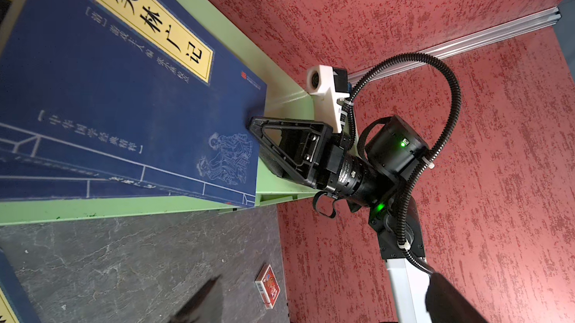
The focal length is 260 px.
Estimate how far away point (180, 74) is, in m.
0.195
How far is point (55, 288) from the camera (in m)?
0.326
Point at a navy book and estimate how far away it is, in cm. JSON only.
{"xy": [112, 92], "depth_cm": 14.7}
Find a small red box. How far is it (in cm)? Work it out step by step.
Position in the image: (267, 286)
Opposite edges: (261, 270), (274, 304)
Size in the image = √((274 − 261)² + (304 − 270)²) = 36 px
Actual size ≈ 9.6 cm
Distance = focal length × actual size / size in the image = 260 × 9.6 / 36 = 69.3 cm
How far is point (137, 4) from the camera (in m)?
0.172
